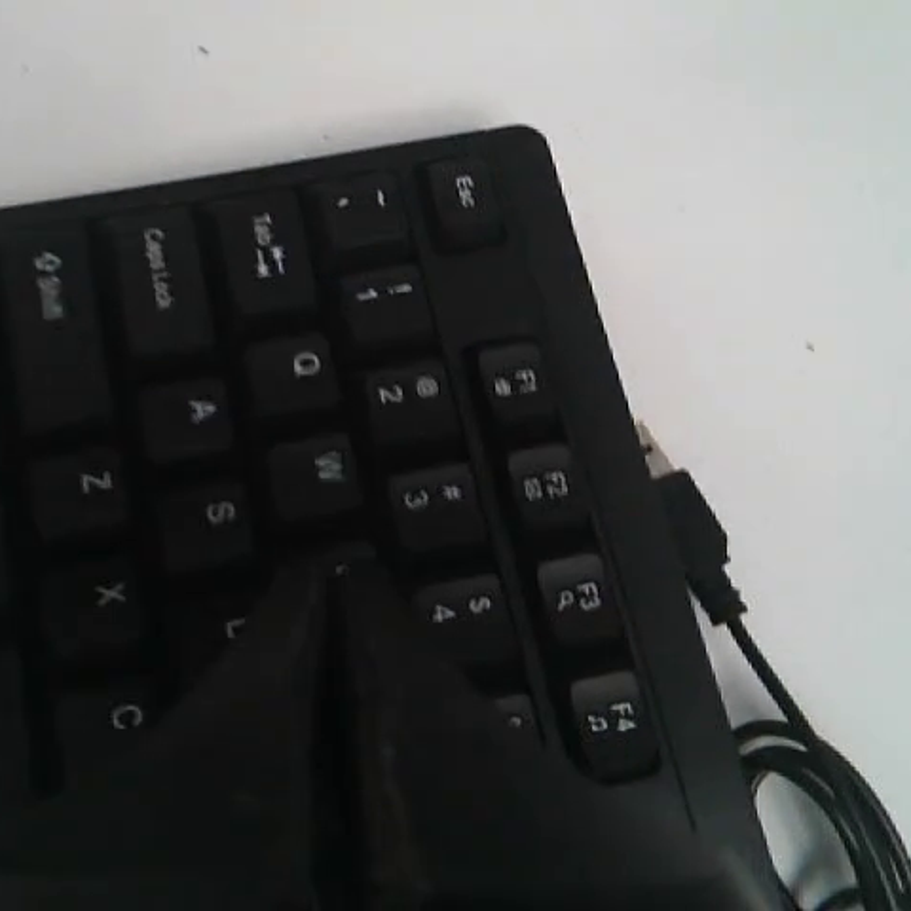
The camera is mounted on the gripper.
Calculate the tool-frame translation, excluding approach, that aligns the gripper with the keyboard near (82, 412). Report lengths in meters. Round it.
0.04 meters to the left / 0.02 meters up.
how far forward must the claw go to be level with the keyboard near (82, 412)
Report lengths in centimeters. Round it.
5 centimeters.
